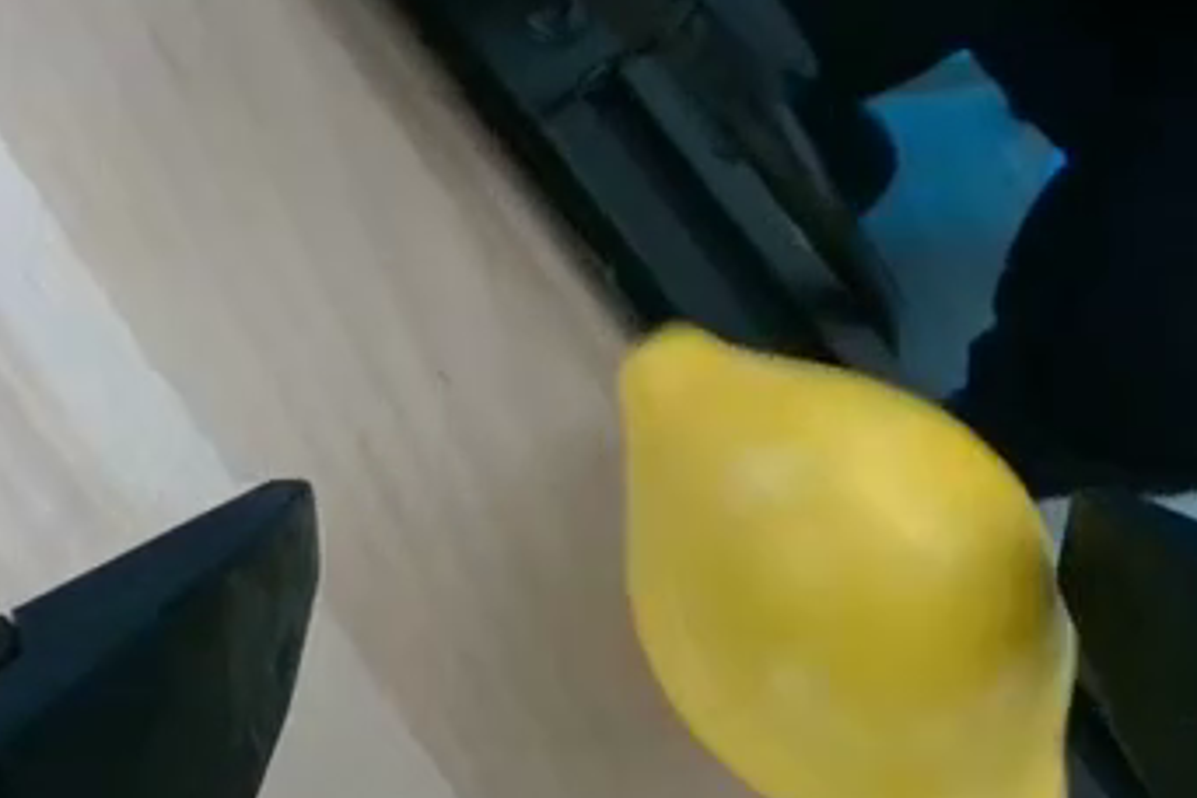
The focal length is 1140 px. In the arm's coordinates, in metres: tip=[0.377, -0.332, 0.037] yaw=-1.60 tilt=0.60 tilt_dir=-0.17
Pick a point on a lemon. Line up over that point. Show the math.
Lemon: pixel (852, 572)
Going straight down, the gripper lands at: (647, 544)
Offset right in the image ~ 0.017 m
Offset up in the image ~ -0.004 m
Image right, in the arm's axes = (cos(yaw), sin(yaw)) = (cos(-1.60), sin(-1.60)) = (-0.029, -1.000)
Image up, in the arm's axes = (-sin(yaw), cos(yaw)) = (1.000, -0.029)
Move = offset right * image right + offset up * image up = 0.017 * (-0.029, -1.000) + (-0.004) * (1.000, -0.029) = (-0.004, -0.017) m
New position = tip + move = (0.377, -0.332) + (-0.004, -0.017) = (0.373, -0.349) m
Distance to move = sqrt((-0.004)**2 + (-0.017)**2) = 0.017 m
Lined up before moving (within 0.02 m)? 0.017 < 0.02, so yes
